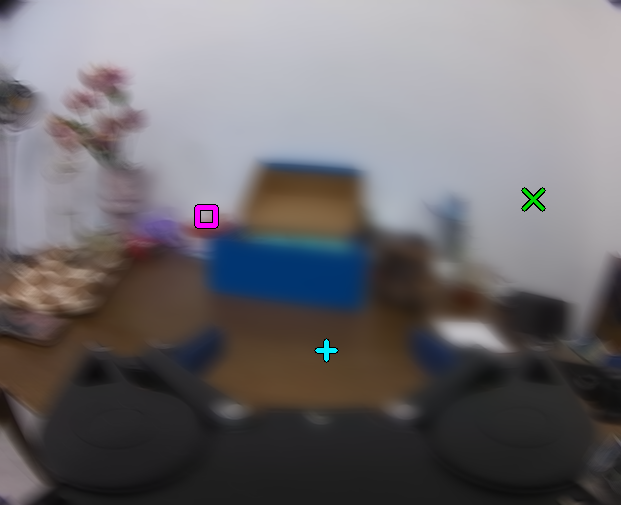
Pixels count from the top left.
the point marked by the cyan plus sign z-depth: 14.8in
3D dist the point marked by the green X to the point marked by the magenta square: 42.3in
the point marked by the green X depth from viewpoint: 31.1in
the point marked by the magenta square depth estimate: 30.5in
